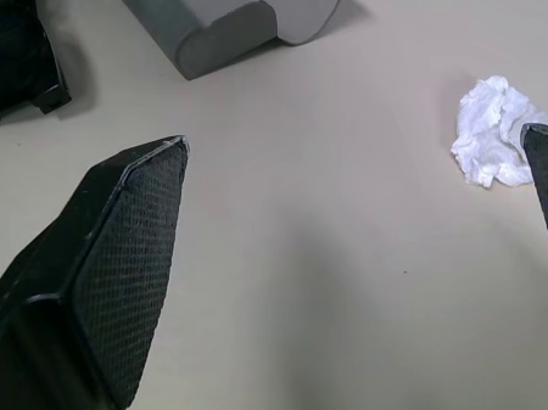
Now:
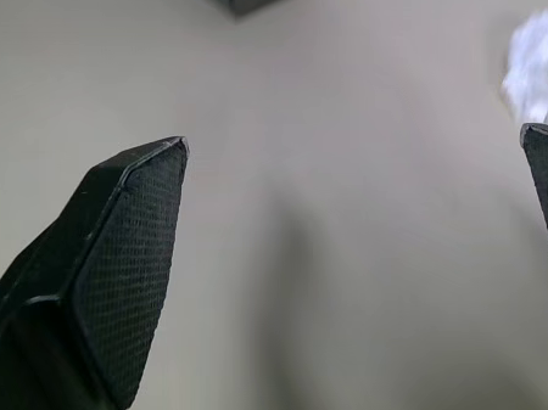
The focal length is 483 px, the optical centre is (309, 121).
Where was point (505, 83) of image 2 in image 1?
[453, 148]
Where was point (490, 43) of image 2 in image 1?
[440, 105]
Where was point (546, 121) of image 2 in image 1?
[492, 186]
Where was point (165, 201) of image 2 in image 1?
on the gripper
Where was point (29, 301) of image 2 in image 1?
on the gripper
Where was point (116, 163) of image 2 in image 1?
on the gripper
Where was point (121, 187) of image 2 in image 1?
on the gripper
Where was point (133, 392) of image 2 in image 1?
on the gripper
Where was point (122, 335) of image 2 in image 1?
on the gripper
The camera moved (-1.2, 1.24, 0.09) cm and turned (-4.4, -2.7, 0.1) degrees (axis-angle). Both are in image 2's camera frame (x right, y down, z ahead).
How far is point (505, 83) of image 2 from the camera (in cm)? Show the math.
Same point in image 1: (453, 148)
Lens distortion: small
With the camera's turn undone = (453, 148) rotated by (4.4, 2.7, -0.1) degrees = (478, 111)
Disparity in y = 111 - 83 = 28 px
Pixels from centre = 111 - 121 = -10 px
Depth = (focal length * move down - pixels from centre * move ahead) / disparity = (483 * 1.24 - (-10) * 0.09) / 28 = (598.92 - (-0.9)) / 28 = 599.82 / 28 = 21.4 cm
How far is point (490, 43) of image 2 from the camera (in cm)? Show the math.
Same point in image 1: (440, 105)
Lens distortion: small
With the camera's turn undone = (440, 105) rotated by (4.4, 2.7, -0.1) degrees = (466, 67)
Disparity in x = 466 - 490 = -24 px
Pixels from centre = 466 - 309 = 157 px
Depth = (focal length * move right - pixels from centre * move ahead) / disparity = (483 * (-1.2) - 157 * 0.09) / (-24) = (-579.6 - 14.13) / (-24) = -593.73 / (-24) = 24.7 cm
